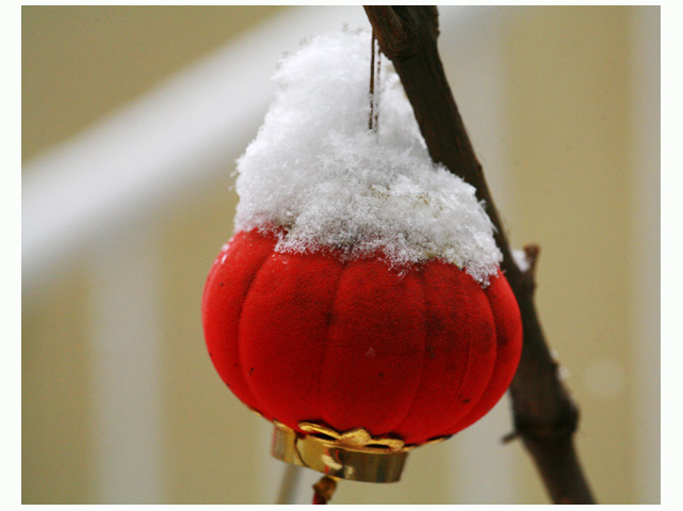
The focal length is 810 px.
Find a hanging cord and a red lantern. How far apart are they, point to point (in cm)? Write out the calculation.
Hanging cord: pixel (374, 82), depth ~ 12.9 cm
Red lantern: pixel (356, 351), depth ~ 11.2 cm
Difference in the image plane ~ 4.1 cm
Depth difference = 12.9 - 11.2 = 1.7 cm
Straight-line distance = sqrt(difference in the image plane**2 + depth difference**2) = sqrt(4.1**2 + 1.7**2) = 4.4 cm
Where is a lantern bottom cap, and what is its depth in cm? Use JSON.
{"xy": [338, 456], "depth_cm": 12.5}
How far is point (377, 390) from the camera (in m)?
0.114
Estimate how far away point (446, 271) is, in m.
0.118
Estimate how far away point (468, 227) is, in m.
0.122
